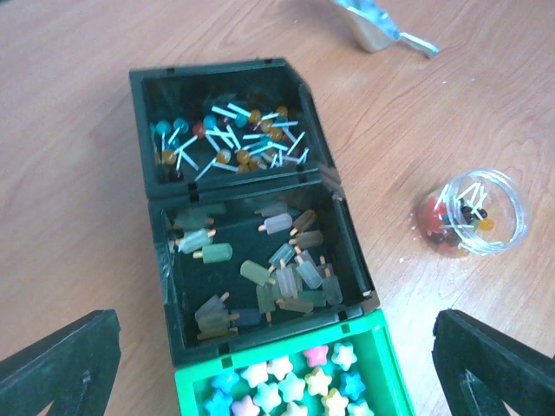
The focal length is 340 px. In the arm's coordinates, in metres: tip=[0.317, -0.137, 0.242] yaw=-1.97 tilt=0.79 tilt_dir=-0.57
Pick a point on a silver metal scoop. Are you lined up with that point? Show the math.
Silver metal scoop: pixel (376, 32)
Spot straight below the gripper: (235, 330)
Offset right in the image ≈ 0.155 m
Offset up in the image ≈ 0.338 m
Image right, in the arm's axes = (cos(yaw), sin(yaw)) = (cos(-1.97), sin(-1.97)) = (-0.389, -0.921)
Image up, in the arm's axes = (-sin(yaw), cos(yaw)) = (0.921, -0.389)
Move = offset right × image right + offset up × image up = 0.155 × (-0.389, -0.921) + 0.338 × (0.921, -0.389) = (0.251, -0.274) m
Target = tip + move = (0.317, -0.137) + (0.251, -0.274) = (0.568, -0.411) m
Distance to move = √(0.251² + (-0.274)²) = 0.372 m
Lined up (within 0.02 m)? 0.372 ≥ 0.02, so no
